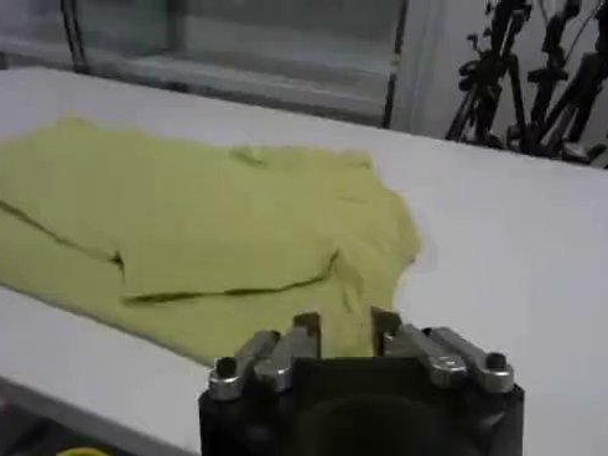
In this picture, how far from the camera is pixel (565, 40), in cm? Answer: 125.1 centimeters
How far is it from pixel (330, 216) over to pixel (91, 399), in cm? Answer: 25.8 centimeters
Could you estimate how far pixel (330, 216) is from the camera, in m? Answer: 0.418 meters
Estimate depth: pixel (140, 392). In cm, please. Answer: 23.6 centimeters
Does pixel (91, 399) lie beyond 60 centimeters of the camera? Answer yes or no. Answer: No
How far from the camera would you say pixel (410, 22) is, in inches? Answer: 51.7 inches
